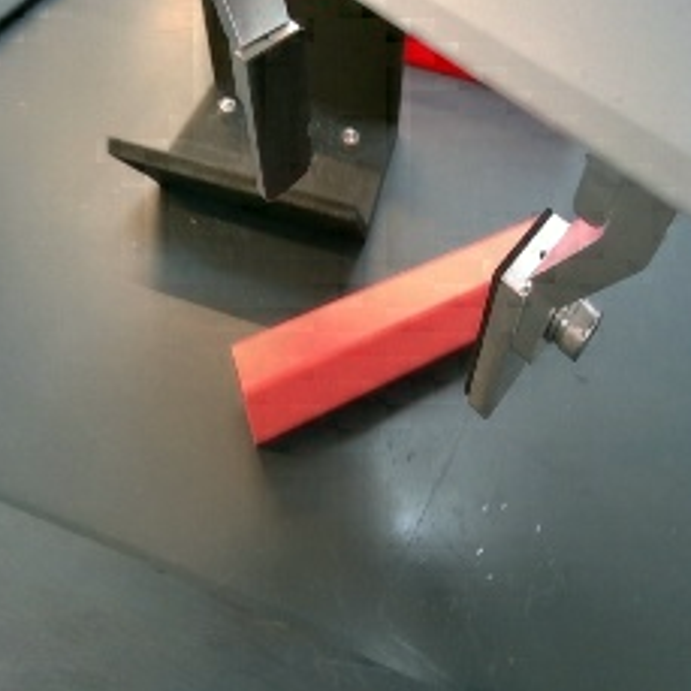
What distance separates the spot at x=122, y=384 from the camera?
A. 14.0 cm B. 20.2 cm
B. 20.2 cm
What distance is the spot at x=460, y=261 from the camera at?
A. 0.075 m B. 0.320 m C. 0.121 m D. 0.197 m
D. 0.197 m
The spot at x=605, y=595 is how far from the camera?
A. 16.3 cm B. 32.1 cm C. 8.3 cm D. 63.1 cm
A. 16.3 cm
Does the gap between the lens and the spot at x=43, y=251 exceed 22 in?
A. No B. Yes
A. No
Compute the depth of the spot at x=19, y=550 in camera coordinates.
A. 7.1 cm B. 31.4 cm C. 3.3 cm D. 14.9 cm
D. 14.9 cm
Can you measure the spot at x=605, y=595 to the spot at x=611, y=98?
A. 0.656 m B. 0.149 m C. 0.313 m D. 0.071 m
B. 0.149 m
